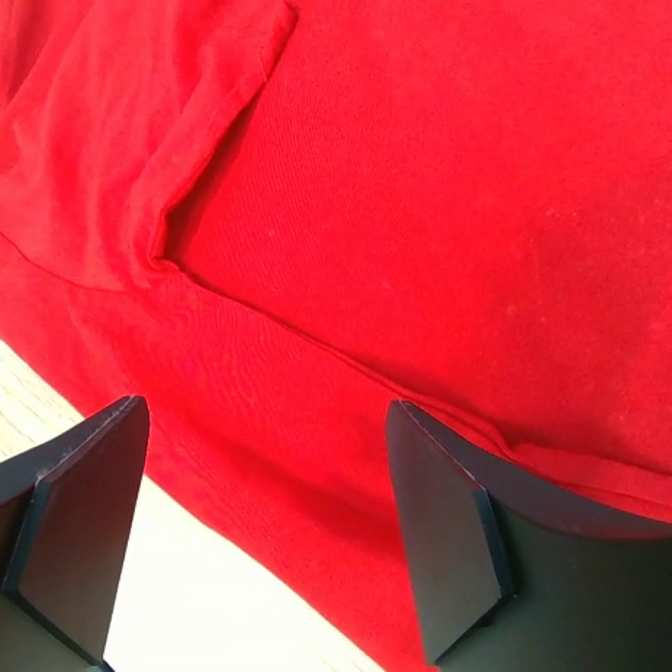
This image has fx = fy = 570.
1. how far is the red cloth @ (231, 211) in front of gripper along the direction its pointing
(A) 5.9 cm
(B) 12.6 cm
(B) 12.6 cm
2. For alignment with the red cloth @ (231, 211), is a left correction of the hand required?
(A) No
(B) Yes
(B) Yes
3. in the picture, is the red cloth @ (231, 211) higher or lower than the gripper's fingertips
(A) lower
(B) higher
(B) higher
